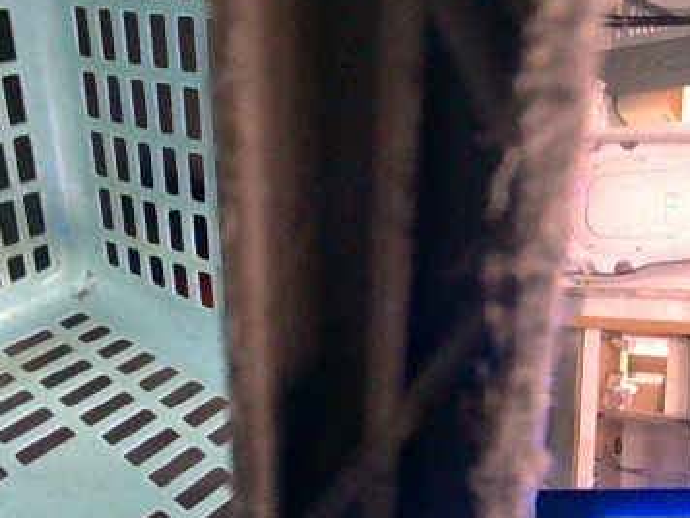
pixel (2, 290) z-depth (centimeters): 34.5
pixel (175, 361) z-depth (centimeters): 32.7
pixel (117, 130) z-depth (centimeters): 31.8
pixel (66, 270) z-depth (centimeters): 36.1
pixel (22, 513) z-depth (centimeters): 26.1
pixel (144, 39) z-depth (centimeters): 29.1
